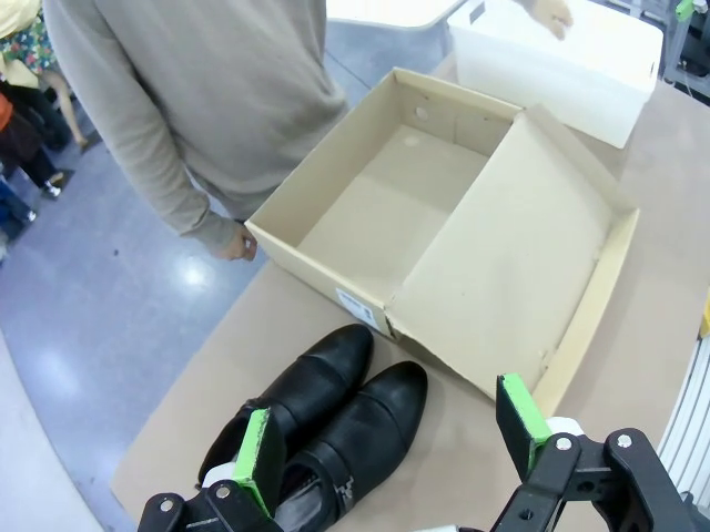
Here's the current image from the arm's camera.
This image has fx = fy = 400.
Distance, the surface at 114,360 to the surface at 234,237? 1.427 m.
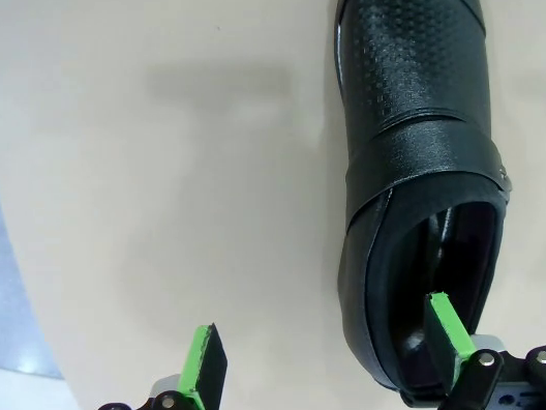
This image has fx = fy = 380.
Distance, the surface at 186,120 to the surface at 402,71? 0.121 m.
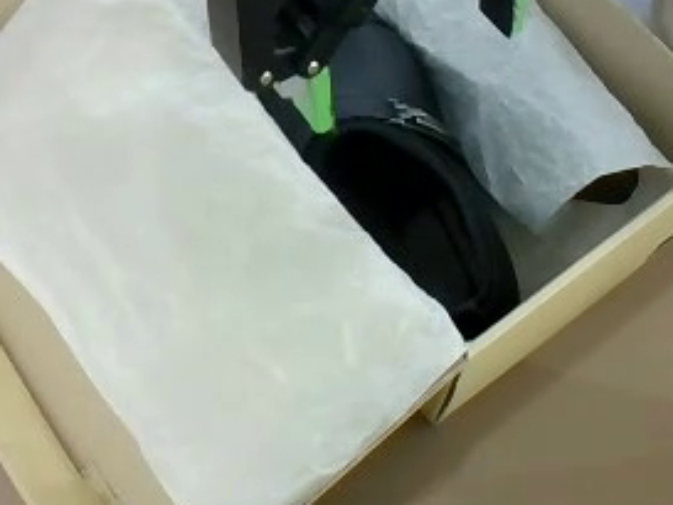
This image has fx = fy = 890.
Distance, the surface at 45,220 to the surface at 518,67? 0.276 m.
